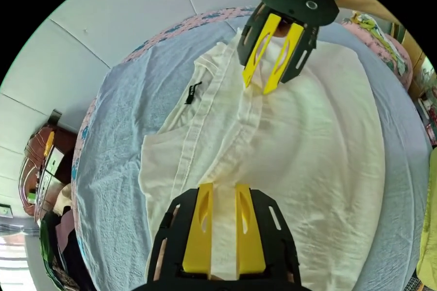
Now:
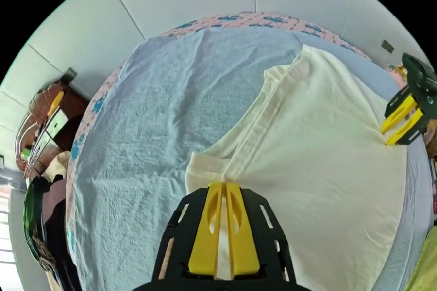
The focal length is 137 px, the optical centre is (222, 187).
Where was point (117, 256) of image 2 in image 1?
[112, 238]
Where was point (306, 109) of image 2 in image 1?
[226, 75]
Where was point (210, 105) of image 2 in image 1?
[157, 103]
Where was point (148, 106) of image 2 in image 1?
[119, 119]
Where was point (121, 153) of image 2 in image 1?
[106, 159]
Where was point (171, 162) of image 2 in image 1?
[136, 150]
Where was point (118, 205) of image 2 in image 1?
[108, 196]
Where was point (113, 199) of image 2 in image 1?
[105, 192]
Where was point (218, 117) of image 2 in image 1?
[163, 108]
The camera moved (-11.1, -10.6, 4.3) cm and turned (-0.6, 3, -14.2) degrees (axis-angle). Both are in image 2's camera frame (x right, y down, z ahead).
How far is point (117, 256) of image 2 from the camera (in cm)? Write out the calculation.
In image 1: (112, 238)
Lens distortion: too large to triangulate
Estimated depth ≈ 24.6 cm
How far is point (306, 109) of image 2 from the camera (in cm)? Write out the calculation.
In image 1: (226, 75)
Lens distortion: too large to triangulate
Estimated depth ≈ 22.7 cm
